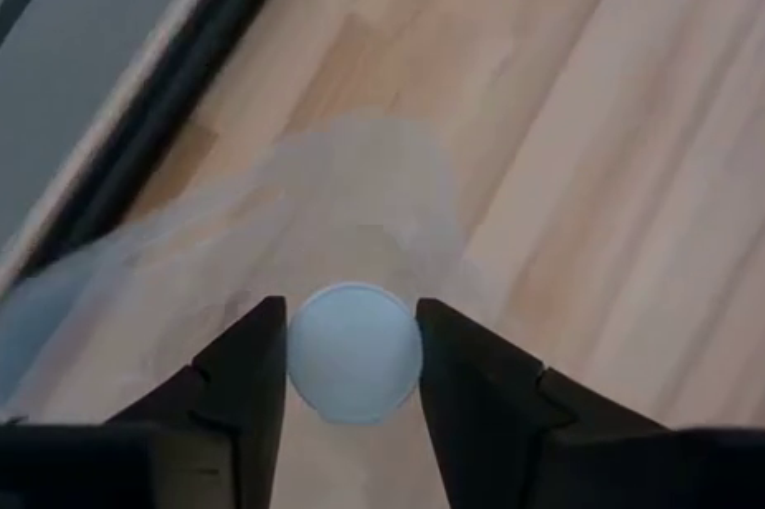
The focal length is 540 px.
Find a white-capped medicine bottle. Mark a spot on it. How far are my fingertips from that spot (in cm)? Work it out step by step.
Where the fingertips would meet: pixel (357, 330), depth ~ 11.0 cm
White-capped medicine bottle: pixel (354, 352), depth ~ 10.1 cm
Ahead = object depth - fingertip depth = 10.1 - 11.0 = -0.9 cm
Right of the fingertips ~ -0.1 cm
Down from the fingertips ~ 0.3 cm
Straight-line distance = sqrt(ahead**2 + right**2 + down**2) = sqrt((-0.9)**2 + (-0.1)**2 + 0.3**2) = 1.0 cm
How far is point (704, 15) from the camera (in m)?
0.218
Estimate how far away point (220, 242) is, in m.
0.228
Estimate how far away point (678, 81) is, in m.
0.214
